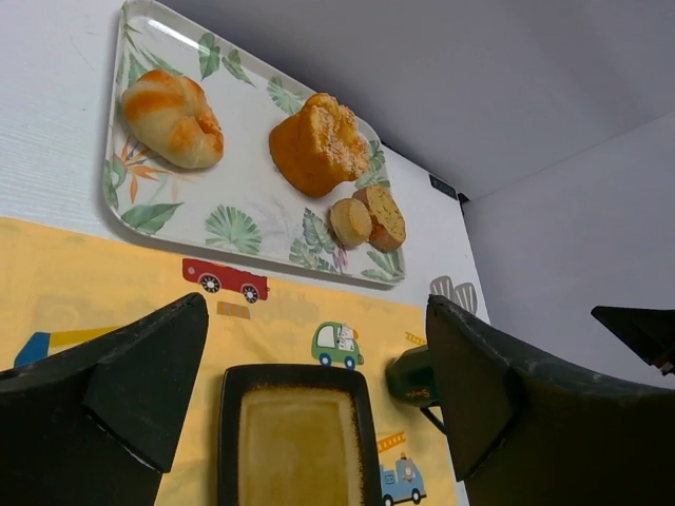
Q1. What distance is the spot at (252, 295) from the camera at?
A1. 45.5 cm.

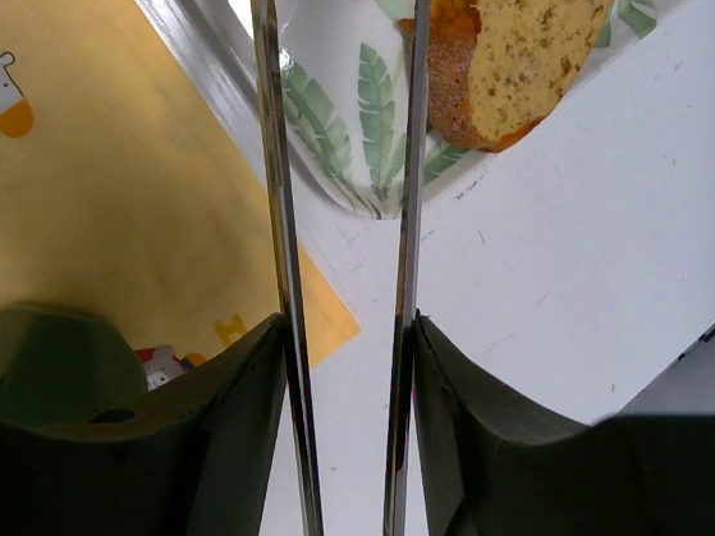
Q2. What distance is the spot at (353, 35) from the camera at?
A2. 20.9 cm.

